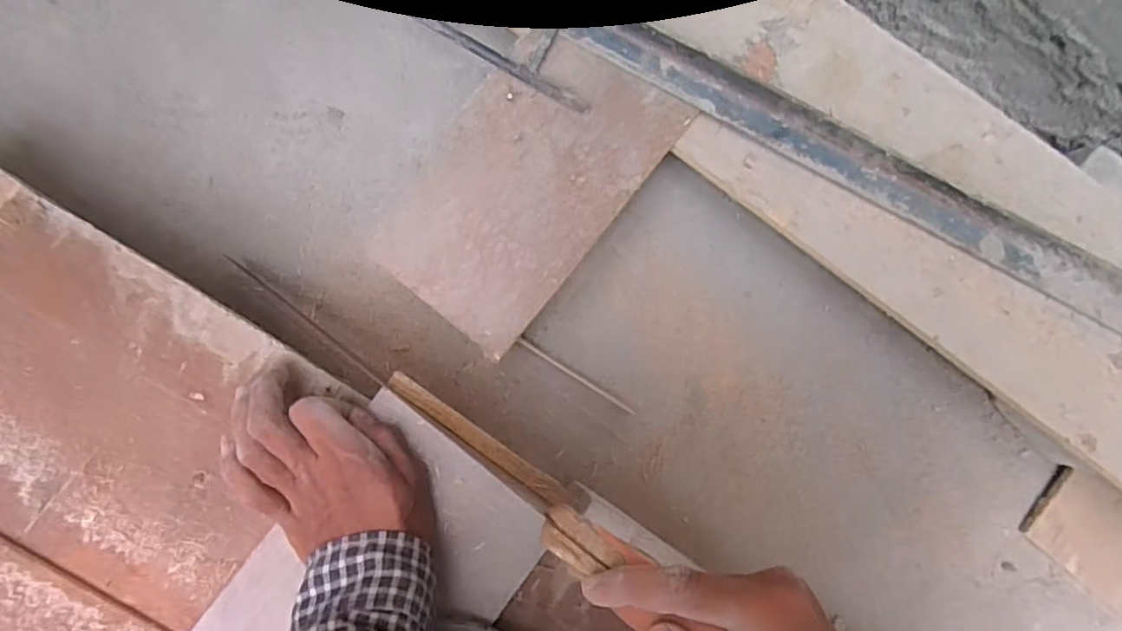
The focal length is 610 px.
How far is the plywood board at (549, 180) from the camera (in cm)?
49.5
